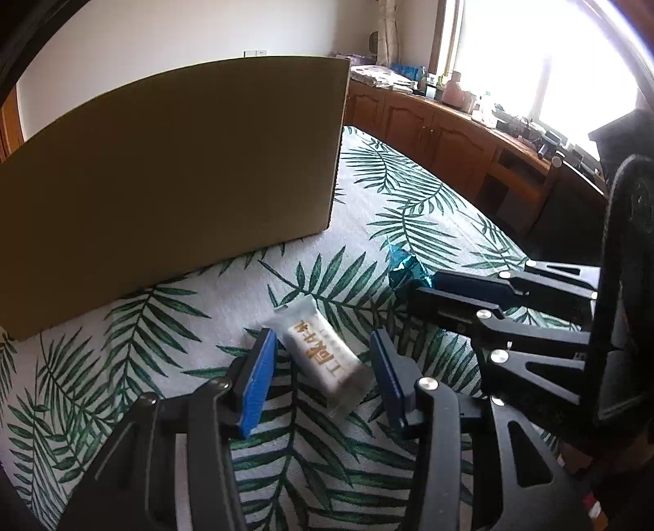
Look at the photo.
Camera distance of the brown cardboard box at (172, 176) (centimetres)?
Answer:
9.7
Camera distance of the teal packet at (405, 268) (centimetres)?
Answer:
13.1
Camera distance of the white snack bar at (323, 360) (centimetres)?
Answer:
10.8
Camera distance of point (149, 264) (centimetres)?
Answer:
12.6
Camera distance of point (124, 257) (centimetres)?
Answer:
11.1
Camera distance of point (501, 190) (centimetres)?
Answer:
103.7
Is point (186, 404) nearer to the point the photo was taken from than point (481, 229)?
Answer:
yes
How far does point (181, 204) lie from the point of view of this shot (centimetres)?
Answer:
11.1
